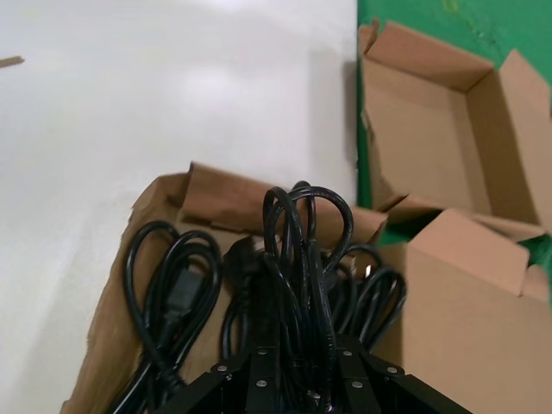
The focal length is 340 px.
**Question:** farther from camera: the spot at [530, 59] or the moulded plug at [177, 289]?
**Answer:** the spot at [530, 59]

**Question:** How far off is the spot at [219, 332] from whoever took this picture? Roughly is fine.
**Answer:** 27 cm

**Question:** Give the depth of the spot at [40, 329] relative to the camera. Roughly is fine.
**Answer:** 24 cm

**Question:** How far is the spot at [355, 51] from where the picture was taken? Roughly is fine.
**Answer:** 46 cm

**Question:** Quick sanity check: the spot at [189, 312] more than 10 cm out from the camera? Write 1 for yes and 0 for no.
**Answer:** 1

